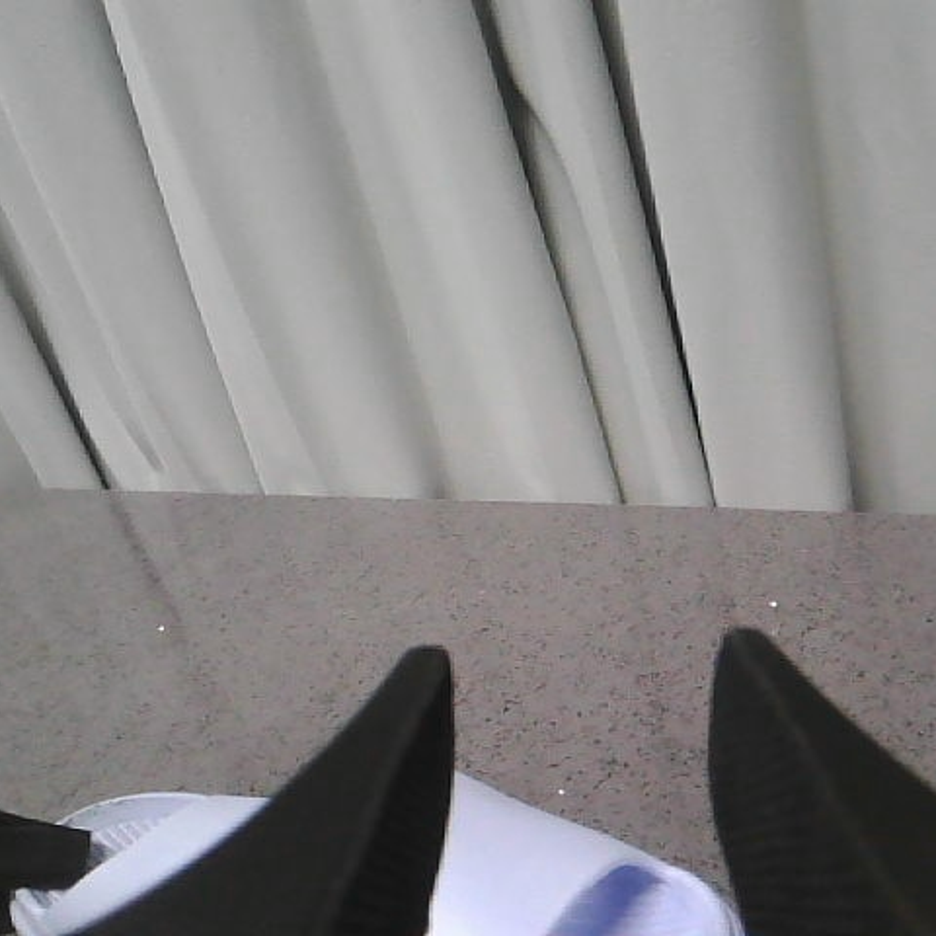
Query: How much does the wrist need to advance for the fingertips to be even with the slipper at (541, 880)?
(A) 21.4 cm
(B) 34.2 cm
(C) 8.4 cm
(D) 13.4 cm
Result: (D) 13.4 cm
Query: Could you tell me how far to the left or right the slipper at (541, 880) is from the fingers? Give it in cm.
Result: Left by 1.2 cm
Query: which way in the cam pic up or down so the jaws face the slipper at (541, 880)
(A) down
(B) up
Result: (A) down
